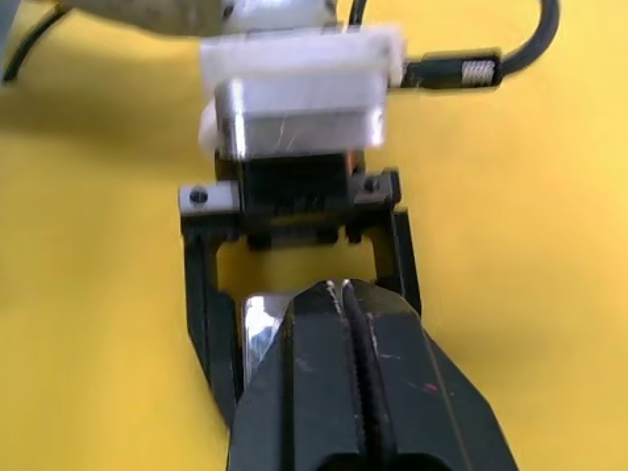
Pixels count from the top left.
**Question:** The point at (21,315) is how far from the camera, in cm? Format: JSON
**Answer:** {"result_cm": 19.0}

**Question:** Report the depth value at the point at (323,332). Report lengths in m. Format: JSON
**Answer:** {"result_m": 0.071}

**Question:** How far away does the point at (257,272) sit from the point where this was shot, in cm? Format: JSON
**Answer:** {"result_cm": 20.3}

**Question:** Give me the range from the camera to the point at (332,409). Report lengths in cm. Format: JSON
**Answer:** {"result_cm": 6.0}

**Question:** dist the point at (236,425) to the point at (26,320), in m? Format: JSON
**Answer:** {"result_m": 0.161}

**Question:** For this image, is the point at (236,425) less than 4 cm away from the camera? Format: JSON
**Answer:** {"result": false}

